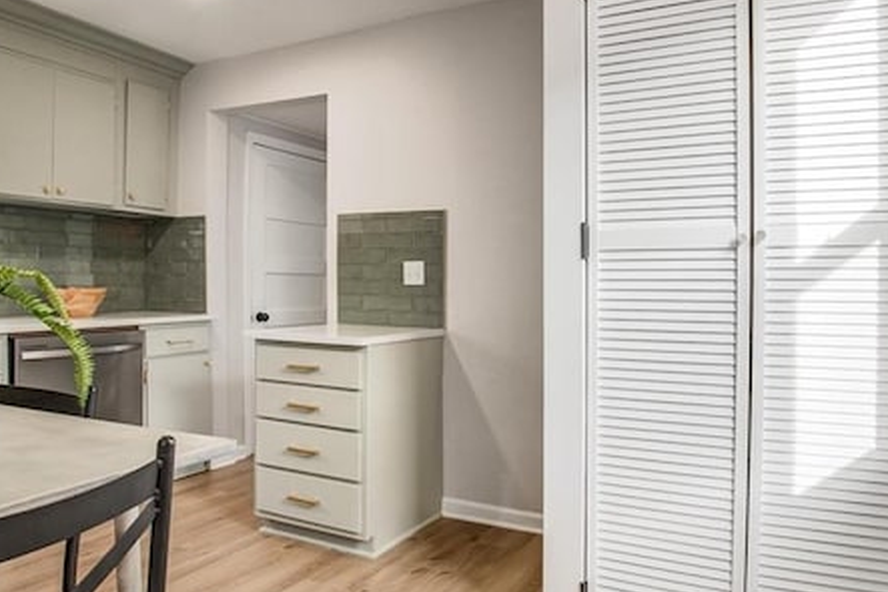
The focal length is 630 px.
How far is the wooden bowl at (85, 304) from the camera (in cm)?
329.9
